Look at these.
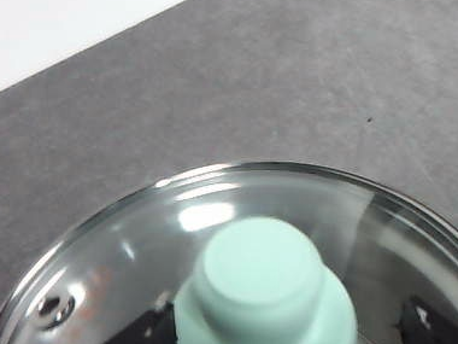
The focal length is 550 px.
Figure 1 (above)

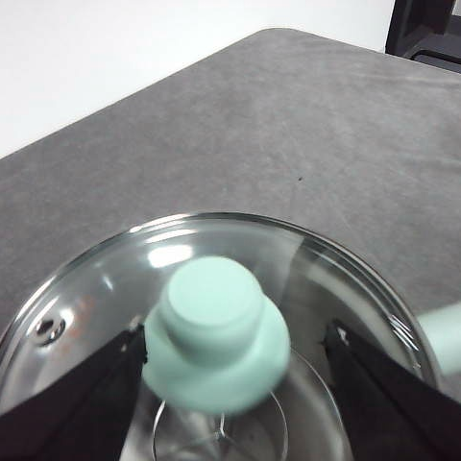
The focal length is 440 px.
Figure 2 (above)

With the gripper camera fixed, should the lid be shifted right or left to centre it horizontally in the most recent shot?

Right.

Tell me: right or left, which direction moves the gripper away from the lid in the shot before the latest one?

Right.

